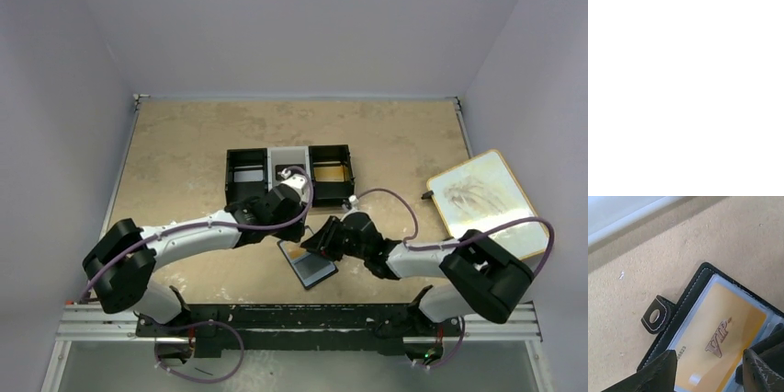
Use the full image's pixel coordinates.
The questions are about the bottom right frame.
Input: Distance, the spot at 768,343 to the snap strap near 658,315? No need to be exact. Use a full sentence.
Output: Measured point to point, the spot at 768,343 and the snap strap near 658,315 are 3 inches apart.
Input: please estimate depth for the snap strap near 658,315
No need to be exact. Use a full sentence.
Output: The distance from the camera to the snap strap near 658,315 is 8 inches.
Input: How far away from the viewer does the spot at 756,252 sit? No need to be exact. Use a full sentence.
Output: From where the picture was taken, the spot at 756,252 is about 8 inches away.
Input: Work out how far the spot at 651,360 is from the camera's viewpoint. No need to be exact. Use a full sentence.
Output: The camera sees the spot at 651,360 at a depth of 8 inches.
